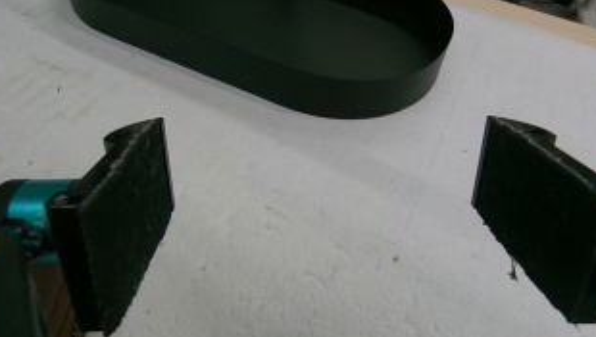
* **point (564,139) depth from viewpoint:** 0.256 metres
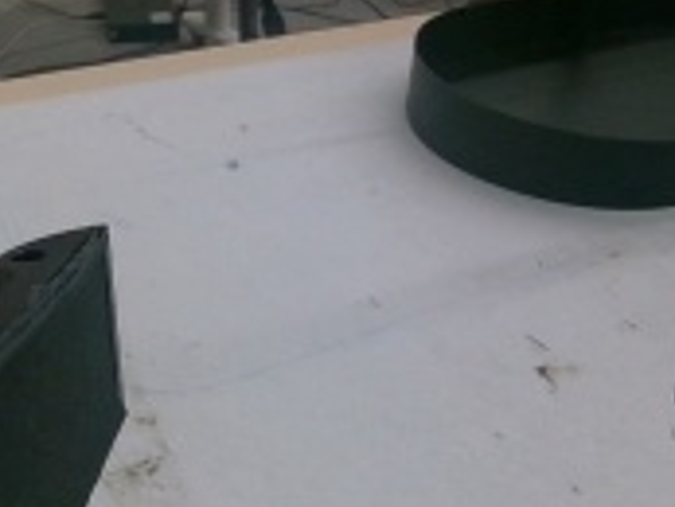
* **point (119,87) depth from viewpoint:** 0.398 metres
